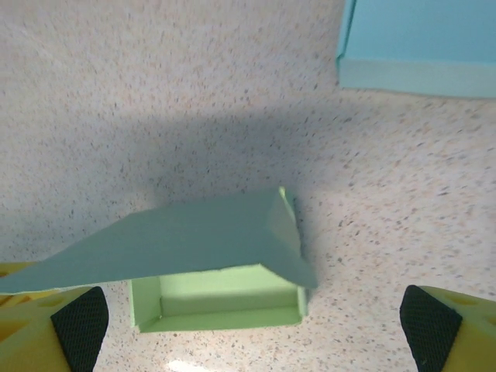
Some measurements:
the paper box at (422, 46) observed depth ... 23.0cm
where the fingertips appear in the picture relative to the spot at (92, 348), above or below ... above
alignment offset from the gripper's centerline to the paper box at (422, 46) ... right: 13.1cm, up: 6.8cm
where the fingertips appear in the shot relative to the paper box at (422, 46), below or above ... below
